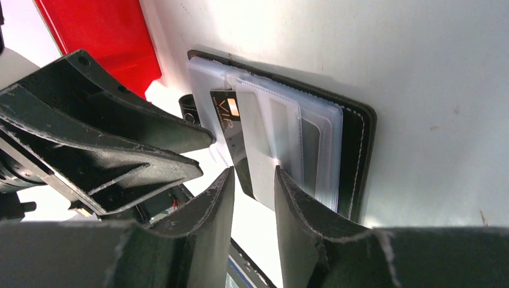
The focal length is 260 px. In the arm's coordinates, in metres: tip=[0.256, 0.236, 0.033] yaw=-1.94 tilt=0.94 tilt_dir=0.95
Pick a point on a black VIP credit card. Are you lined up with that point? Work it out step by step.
Black VIP credit card: at (223, 96)
Where the gripper would land if it went straight down: (271, 163)
Error right in the picture ≈ -0.046 m
Error up in the picture ≈ 0.025 m
Picture right, in the arm's axes = (cos(yaw), sin(yaw)) = (cos(-1.94), sin(-1.94)) = (-0.361, -0.933)
Picture up, in the arm's axes = (-sin(yaw), cos(yaw)) = (0.933, -0.361)
Move = error right * picture right + error up * picture up = -0.046 * (-0.361, -0.933) + 0.025 * (0.933, -0.361) = (0.040, 0.034) m
Goal = tip + move = (0.256, 0.236) + (0.040, 0.034) = (0.296, 0.270) m
Distance to move = sqrt(0.040^2 + 0.034^2) = 0.052 m
Lined up (within 0.02 m)? 0.052 >= 0.02, so no
